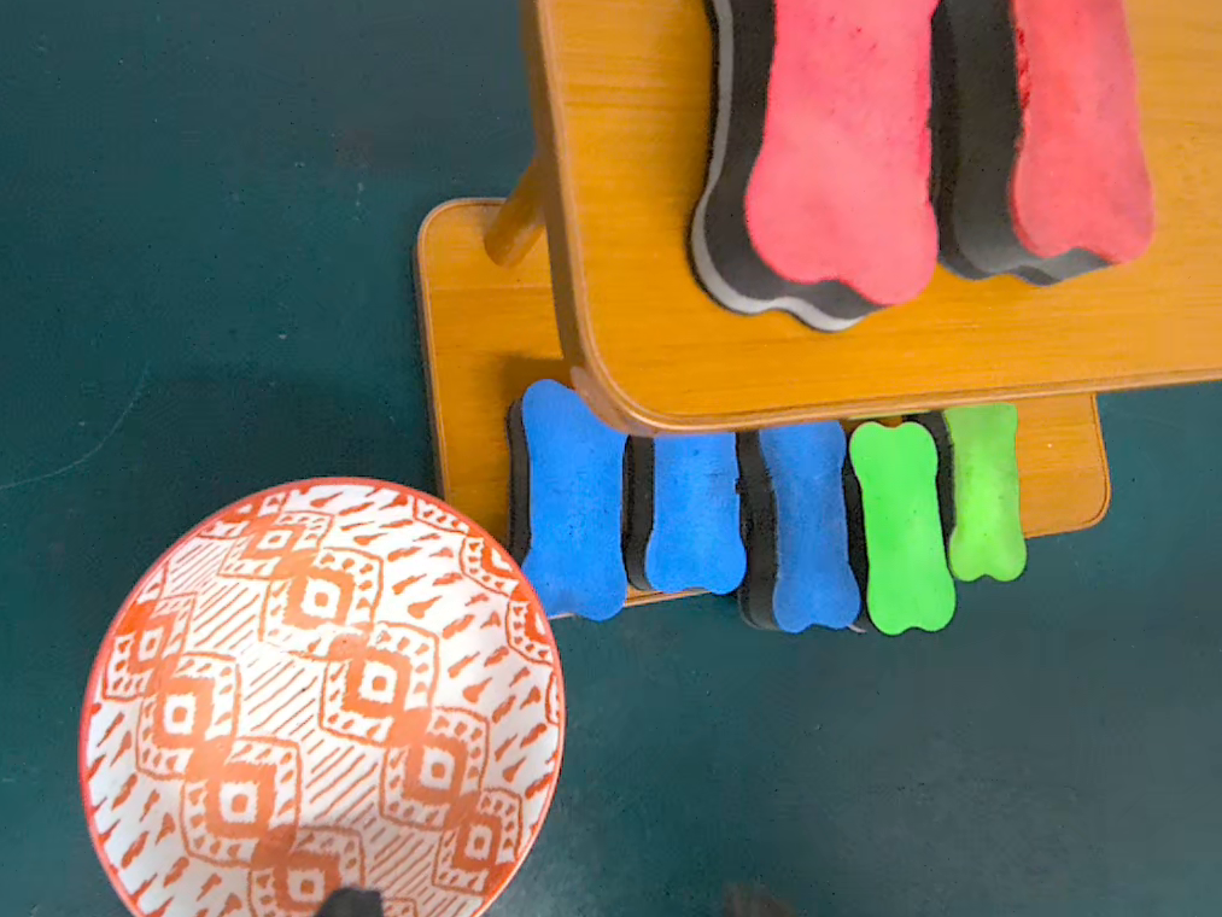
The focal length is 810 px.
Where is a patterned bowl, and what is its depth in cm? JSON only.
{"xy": [321, 698], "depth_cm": 24.0}
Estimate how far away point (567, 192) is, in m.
0.138
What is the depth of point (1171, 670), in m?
0.368
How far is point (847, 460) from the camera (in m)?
0.283
